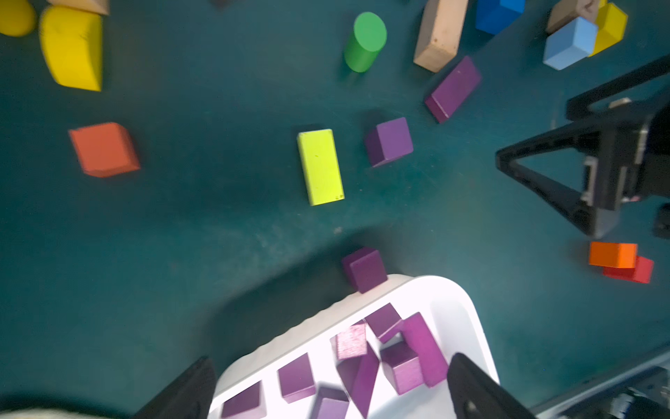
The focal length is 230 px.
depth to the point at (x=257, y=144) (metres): 0.21
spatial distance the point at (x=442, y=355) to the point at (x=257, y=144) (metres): 0.26
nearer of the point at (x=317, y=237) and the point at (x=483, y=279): point at (x=317, y=237)
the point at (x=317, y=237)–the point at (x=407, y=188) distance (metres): 0.11
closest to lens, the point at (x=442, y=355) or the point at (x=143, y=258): point at (x=143, y=258)
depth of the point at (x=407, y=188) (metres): 0.25
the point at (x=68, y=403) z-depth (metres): 0.18
